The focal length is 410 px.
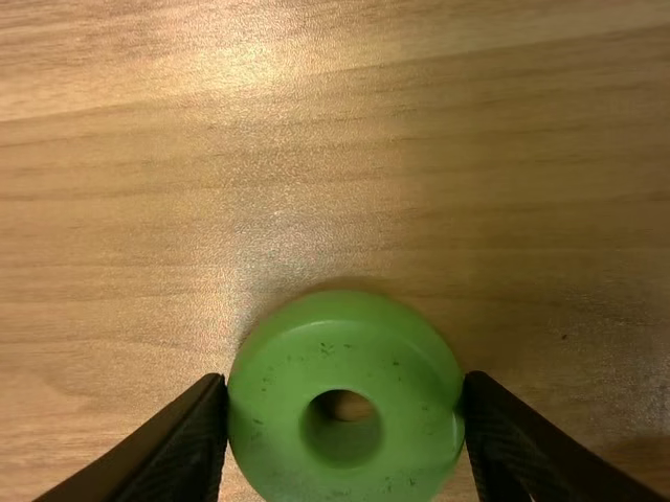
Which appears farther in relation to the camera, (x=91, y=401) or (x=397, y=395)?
(x=91, y=401)

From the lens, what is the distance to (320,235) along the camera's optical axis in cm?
9.9

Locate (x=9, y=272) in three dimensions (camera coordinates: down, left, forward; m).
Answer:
(0.006, 0.087, 0.107)

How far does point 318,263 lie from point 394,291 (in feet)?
0.064

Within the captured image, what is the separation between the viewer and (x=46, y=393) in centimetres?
11.1

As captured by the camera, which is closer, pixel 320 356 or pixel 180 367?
pixel 320 356

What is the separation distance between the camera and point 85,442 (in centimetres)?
11.2

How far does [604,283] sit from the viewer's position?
95 mm

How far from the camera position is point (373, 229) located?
0.097 metres

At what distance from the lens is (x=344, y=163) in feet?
0.314

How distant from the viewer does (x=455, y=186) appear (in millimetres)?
94

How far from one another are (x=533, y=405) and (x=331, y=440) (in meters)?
0.051

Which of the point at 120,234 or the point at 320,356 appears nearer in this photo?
the point at 320,356

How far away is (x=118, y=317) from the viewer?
0.106m

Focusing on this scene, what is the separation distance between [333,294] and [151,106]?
63 millimetres

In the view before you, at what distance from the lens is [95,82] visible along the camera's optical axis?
98 millimetres

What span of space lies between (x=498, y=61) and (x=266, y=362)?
0.082 m

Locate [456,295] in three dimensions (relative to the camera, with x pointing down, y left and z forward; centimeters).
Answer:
(1.1, -2.8, 9.8)

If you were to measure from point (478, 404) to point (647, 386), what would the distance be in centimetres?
4.9

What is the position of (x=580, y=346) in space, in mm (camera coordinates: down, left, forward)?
(23, -58, 97)
